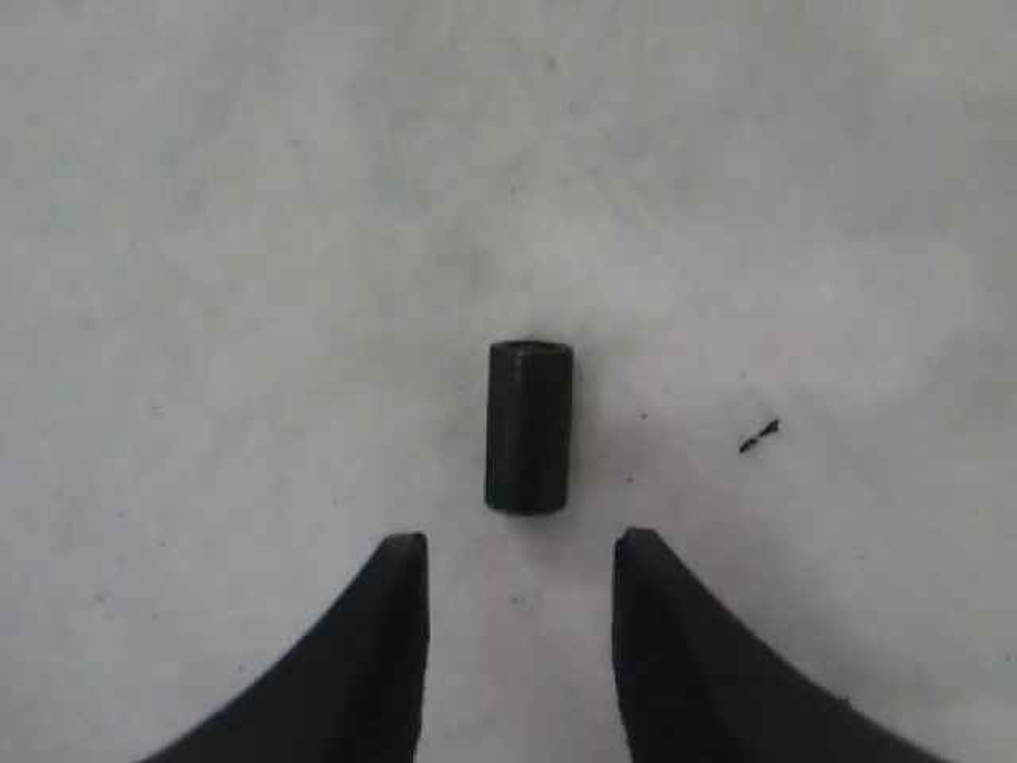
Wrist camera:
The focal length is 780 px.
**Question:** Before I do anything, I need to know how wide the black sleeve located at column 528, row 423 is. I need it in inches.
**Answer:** approx. 0.7 in

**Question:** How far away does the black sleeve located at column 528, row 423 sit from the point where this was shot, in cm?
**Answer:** approx. 16.3 cm

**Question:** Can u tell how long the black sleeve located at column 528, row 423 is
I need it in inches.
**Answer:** approx. 1.4 in

